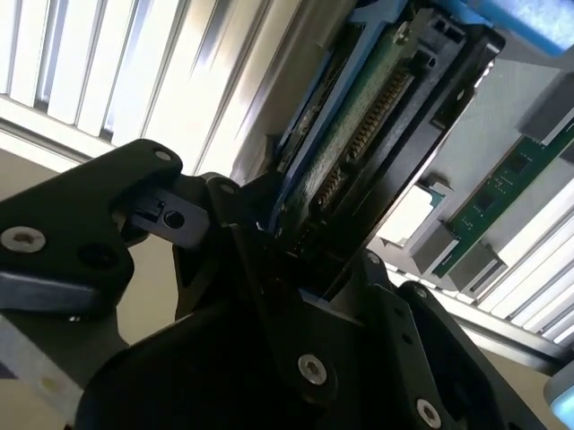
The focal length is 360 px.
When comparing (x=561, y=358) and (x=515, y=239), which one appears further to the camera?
(x=561, y=358)

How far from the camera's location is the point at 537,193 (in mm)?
240

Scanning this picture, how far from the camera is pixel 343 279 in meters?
0.103

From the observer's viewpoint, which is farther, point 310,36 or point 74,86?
point 74,86

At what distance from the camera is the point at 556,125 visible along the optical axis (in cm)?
19.6

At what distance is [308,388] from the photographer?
0.063 m

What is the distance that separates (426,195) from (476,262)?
0.223 feet

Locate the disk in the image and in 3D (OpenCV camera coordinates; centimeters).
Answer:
[359, 134], at (1.9, -2.0, 9.2)

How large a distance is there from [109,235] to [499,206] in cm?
22.5

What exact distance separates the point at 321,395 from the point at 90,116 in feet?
0.755

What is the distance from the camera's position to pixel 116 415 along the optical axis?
0.051 m

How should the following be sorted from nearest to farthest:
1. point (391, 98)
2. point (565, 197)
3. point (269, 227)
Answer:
point (391, 98) < point (269, 227) < point (565, 197)

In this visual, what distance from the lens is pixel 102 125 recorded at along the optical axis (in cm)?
23.0

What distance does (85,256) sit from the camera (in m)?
0.068

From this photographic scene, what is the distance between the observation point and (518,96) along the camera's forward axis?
20.7cm

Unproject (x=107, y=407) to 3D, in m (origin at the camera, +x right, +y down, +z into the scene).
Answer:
(-0.026, 0.029, 0.052)

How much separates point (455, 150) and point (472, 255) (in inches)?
3.32

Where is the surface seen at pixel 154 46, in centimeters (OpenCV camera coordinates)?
(-7.6, -9.7, 20.4)
